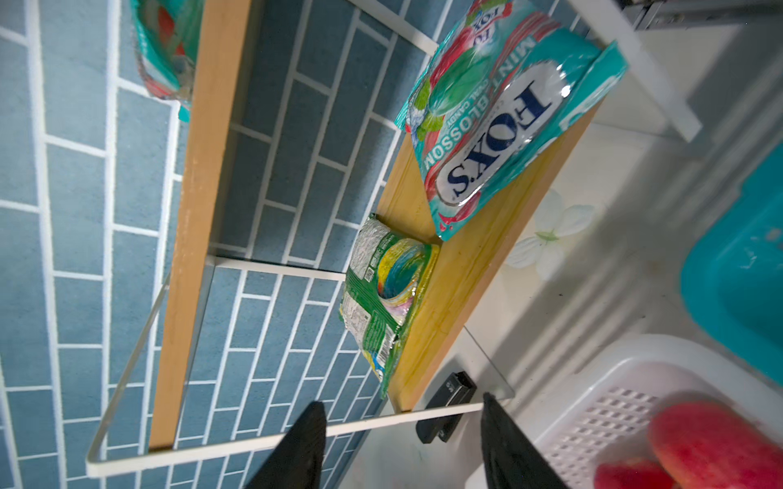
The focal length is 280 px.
Would the gripper's straight-line trajectory pass more than 5 centimeters from the teal packet at (500, 126)?
a) No
b) Yes
Answer: b)
Is 7 centimeters forward too short, in the sense that the gripper's fingertips would stop short of the green packet at (385, 296)?
a) Yes
b) No
Answer: a)
Starting from the green packet at (385, 296), which way in the image do you go to reach the teal packet at (500, 126): up or down?
a) down
b) up
Answer: b)
Would the fingertips end up beyond the teal packet at (500, 126) if the gripper moved forward exactly 6 centimeters?
a) No
b) Yes
Answer: a)
